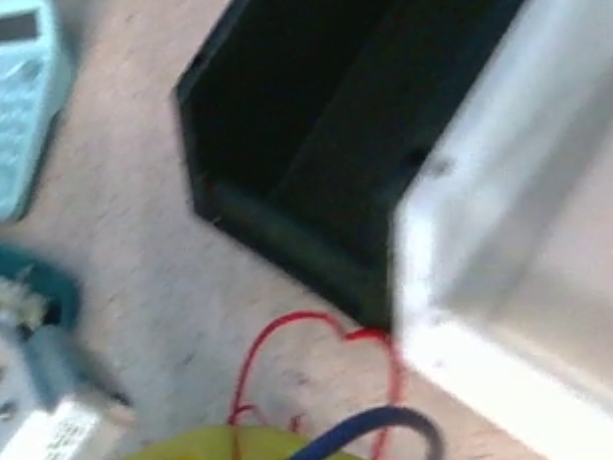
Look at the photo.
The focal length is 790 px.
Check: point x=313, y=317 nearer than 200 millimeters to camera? no
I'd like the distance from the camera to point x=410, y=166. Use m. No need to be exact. 0.25 meters, roughly.
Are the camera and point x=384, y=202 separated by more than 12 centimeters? yes
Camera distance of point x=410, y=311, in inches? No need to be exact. Somewhere near 10 inches.
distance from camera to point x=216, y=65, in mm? It's 315 millimeters away.
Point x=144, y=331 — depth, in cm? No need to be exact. The camera is 39 centimeters from point x=144, y=331.
